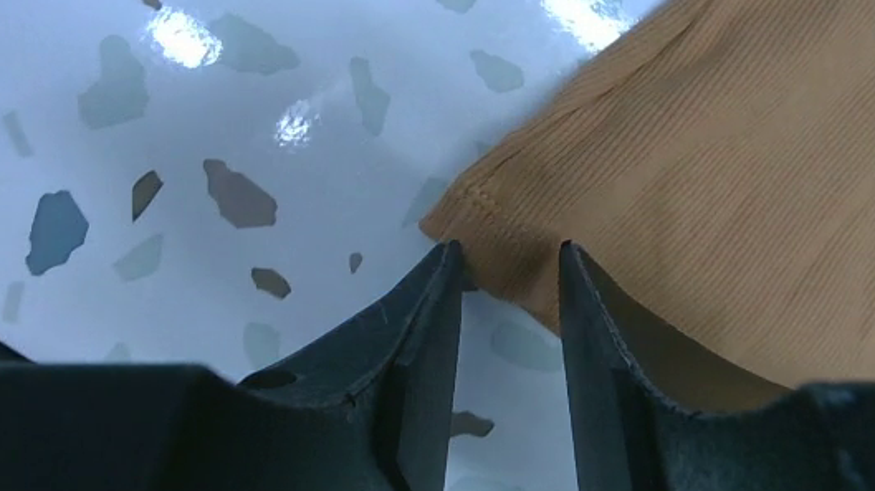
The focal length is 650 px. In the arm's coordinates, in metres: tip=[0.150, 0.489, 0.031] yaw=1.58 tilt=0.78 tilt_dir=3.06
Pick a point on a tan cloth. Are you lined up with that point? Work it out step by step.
Tan cloth: pixel (793, 162)
Going straight down, the gripper lands at: (504, 250)
Error right in the picture ≈ 0.073 m
Error up in the picture ≈ 0.021 m
Picture right, in the arm's axes = (cos(yaw), sin(yaw)) = (cos(1.58), sin(1.58)) = (-0.009, 1.000)
Picture up, in the arm's axes = (-sin(yaw), cos(yaw)) = (-1.000, -0.009)
Move = error right × picture right + error up × picture up = 0.073 × (-0.009, 1.000) + 0.021 × (-1.000, -0.009) = (-0.022, 0.073) m
Goal = tip + move = (0.150, 0.489) + (-0.022, 0.073) = (0.128, 0.562) m
Distance to move = √((-0.022)² + 0.073²) = 0.076 m
Lined up (within 0.02 m)? 0.076 ≥ 0.02, so no
